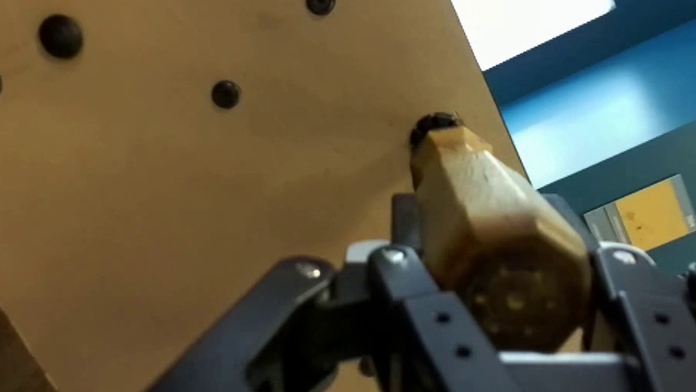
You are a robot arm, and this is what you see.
| the tan side panel @ (185, 197) distance from viewpoint | 11.7 in |
| the point at (577, 69) distance from viewpoint | 132.8 in |
| the point at (80, 67) distance from viewpoint | 11.0 in |
| the handle @ (490, 197) distance from viewpoint | 5.2 in |
| the point at (46, 236) distance from viewpoint | 12.1 in |
